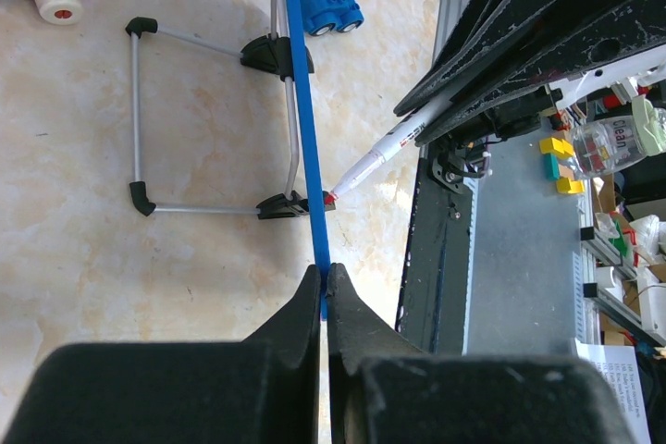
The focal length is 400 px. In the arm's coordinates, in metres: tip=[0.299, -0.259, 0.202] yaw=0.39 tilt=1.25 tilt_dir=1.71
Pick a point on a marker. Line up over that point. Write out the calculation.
Marker: at (405, 131)
Going straight down, the gripper lands at: (175, 308)
Offset right in the image ~ 0.037 m
Offset up in the image ~ 0.067 m
Image right, in the arm's axes = (cos(yaw), sin(yaw)) = (cos(0.39), sin(0.39)) = (0.925, 0.380)
Image up, in the arm's axes = (-sin(yaw), cos(yaw)) = (-0.380, 0.925)
Move = offset right * image right + offset up * image up = 0.037 * (0.925, 0.380) + 0.067 * (-0.380, 0.925) = (0.009, 0.076) m
New position = tip + move = (0.299, -0.259) + (0.009, 0.076) = (0.308, -0.183) m
Distance to move = sqrt(0.009**2 + 0.076**2) = 0.077 m
Lined up to begin with (within 0.02 m)? 0.077 >= 0.02, so no
